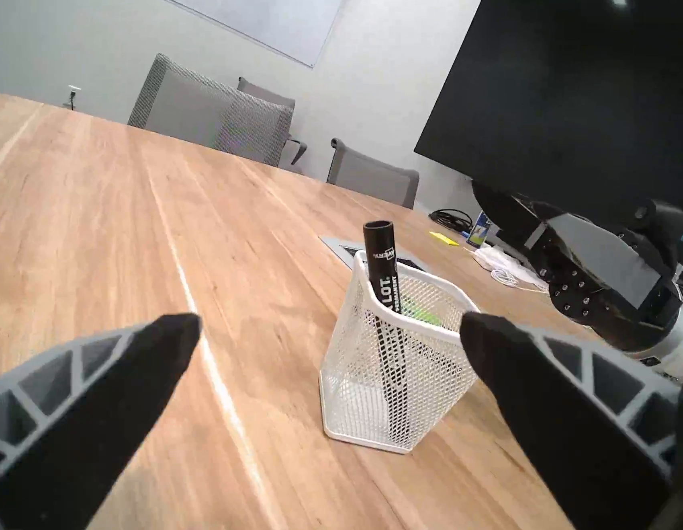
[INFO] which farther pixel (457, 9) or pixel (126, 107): pixel (126, 107)
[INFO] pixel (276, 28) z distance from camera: 2.42 metres
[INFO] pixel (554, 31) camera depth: 1.21 metres
